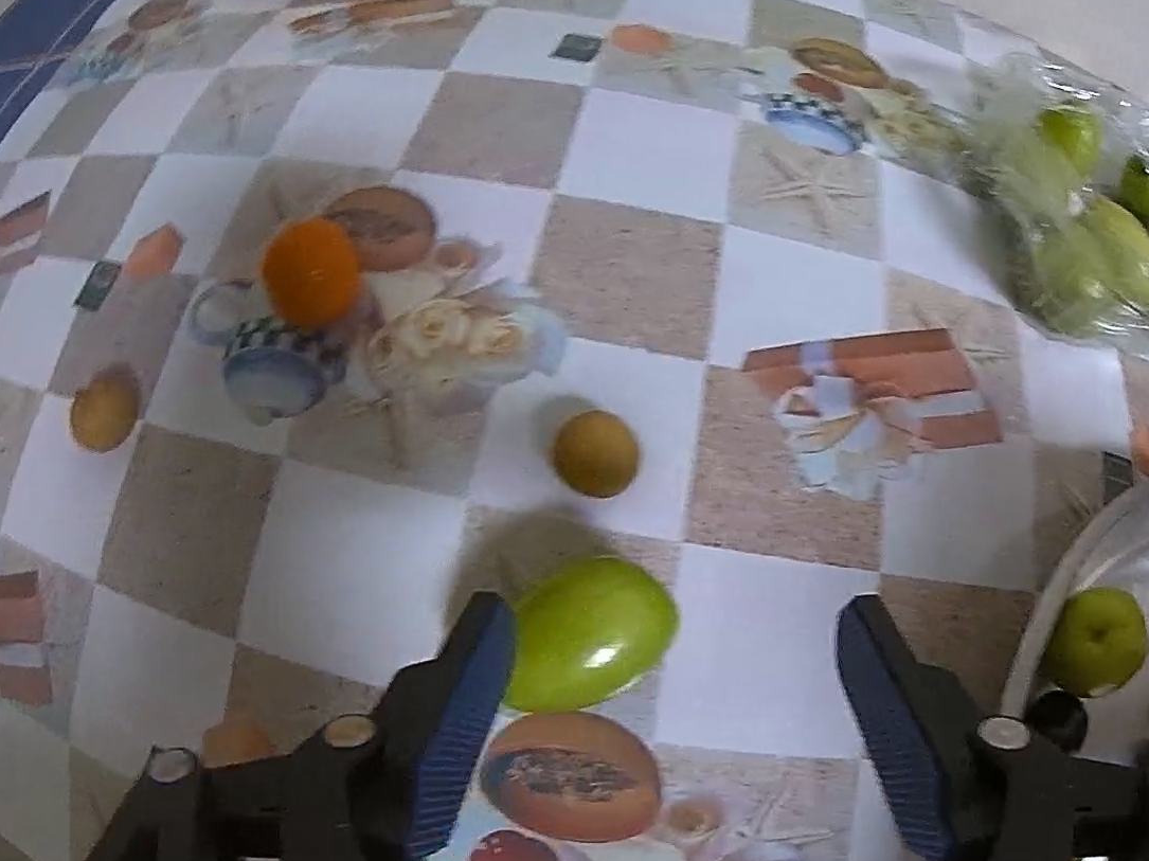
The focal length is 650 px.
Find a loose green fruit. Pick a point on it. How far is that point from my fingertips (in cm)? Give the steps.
Where the fingertips would meet: pixel (667, 600), depth ≈ 13.1 cm
Loose green fruit: pixel (590, 645), depth ≈ 15.2 cm
Forward = object depth - fingertip depth = 15.2 - 13.1 = 2.1 cm
Right of the fingertips ≈ -1.9 cm
Down from the fingertips ≈ 1.8 cm
Total distance = √(forward² + right² + down²) = √(2.1² + (-1.9)² + 1.8²) = 3.4 cm
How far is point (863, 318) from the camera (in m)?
0.235
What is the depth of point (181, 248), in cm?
20.3
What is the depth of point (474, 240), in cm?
22.2
